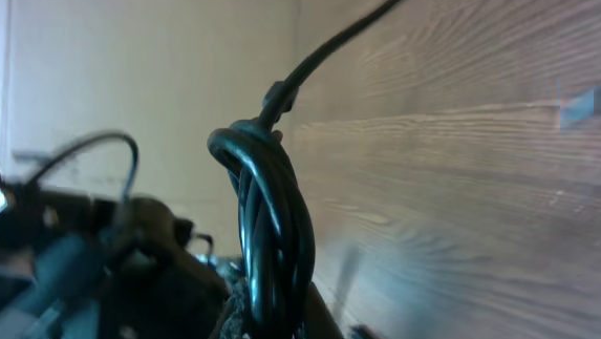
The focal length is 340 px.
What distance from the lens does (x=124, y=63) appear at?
795 mm

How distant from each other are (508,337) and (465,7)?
1.218 feet

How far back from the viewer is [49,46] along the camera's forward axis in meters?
0.739

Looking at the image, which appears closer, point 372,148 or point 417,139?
point 417,139

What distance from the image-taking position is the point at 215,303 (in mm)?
183

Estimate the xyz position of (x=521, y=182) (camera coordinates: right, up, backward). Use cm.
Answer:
(22.0, -1.3, -34.4)

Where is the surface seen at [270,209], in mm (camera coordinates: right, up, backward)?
(-8, -10, -83)

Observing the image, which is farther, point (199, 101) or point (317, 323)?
point (199, 101)

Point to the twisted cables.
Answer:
[270,205]

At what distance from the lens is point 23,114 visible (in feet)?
2.377

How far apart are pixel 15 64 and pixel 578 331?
102.4cm

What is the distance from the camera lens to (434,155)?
17.82 inches

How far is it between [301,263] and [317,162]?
719mm

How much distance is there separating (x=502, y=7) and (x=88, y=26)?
822mm

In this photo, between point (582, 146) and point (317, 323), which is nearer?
point (317, 323)

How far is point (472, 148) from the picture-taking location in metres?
0.399

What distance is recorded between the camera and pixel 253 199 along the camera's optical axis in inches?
3.38

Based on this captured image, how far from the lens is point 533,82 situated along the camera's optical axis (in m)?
0.336
